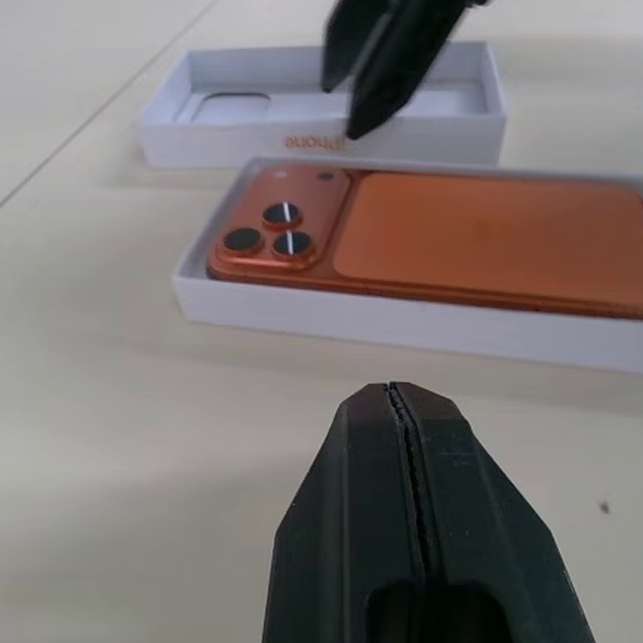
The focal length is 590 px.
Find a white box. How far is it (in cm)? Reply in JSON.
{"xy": [230, 107], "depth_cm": 32.8}
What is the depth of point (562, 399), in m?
0.173
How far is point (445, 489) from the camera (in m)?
0.066
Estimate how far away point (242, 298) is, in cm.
19.6
